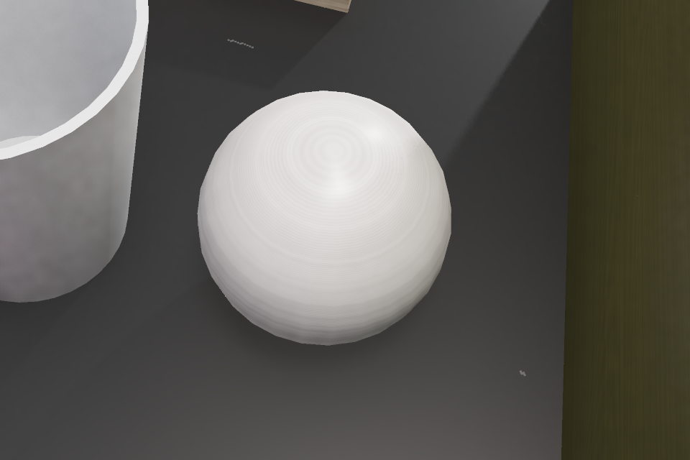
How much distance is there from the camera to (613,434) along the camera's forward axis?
0.311m

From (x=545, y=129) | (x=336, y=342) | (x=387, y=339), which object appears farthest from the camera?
(x=545, y=129)

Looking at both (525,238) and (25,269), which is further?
(525,238)

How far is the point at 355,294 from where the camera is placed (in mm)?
331

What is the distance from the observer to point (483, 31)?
44.5 centimetres

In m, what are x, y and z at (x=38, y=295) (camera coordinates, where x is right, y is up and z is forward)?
(-0.094, -0.020, 0.377)

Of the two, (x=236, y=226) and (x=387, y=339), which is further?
(x=387, y=339)

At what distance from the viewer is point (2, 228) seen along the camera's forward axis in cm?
32.4

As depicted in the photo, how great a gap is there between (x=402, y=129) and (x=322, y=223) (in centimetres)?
4.0

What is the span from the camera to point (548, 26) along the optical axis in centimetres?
44.9

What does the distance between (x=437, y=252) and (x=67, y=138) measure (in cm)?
10.9

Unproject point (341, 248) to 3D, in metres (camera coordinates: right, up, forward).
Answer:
(-0.001, -0.005, 0.325)

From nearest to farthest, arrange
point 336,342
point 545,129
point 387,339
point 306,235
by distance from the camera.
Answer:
1. point 306,235
2. point 336,342
3. point 387,339
4. point 545,129

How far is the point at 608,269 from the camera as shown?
1.120 feet

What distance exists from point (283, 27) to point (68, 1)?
0.105m

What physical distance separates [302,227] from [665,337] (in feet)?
0.325

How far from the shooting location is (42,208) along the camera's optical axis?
0.320m

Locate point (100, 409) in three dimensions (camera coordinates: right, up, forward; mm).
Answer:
(-73, -53, 366)

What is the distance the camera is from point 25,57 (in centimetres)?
37.6

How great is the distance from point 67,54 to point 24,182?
0.081 metres

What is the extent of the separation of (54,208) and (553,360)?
16.1 centimetres

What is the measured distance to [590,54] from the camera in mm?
408
